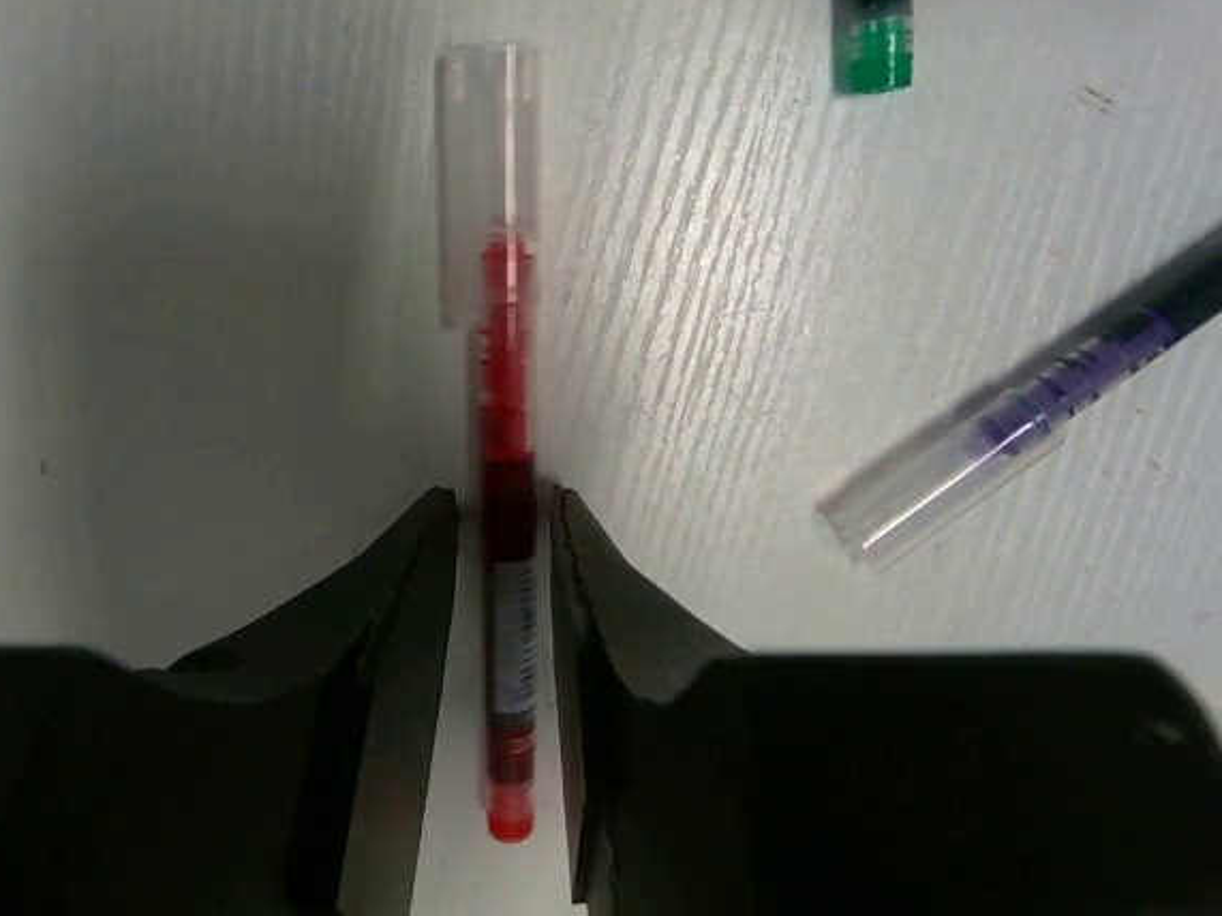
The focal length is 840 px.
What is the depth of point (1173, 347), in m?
0.152
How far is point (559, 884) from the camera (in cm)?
17.1
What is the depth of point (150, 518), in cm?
14.8
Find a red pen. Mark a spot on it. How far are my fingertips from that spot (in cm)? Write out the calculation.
Where the fingertips would meet: at (502, 508), depth ≈ 14.9 cm
Red pen: at (486, 80), depth ≈ 13.4 cm
Ahead = object depth - fingertip depth = 13.4 - 14.9 = -1.5 cm
Right of the fingertips ≈ -0.2 cm
Down from the fingertips ≈ -7.0 cm
Distance = √(ahead² + right² + down²) = √((-1.5)² + (-0.2)² + (-7.0)²) = 7.2 cm
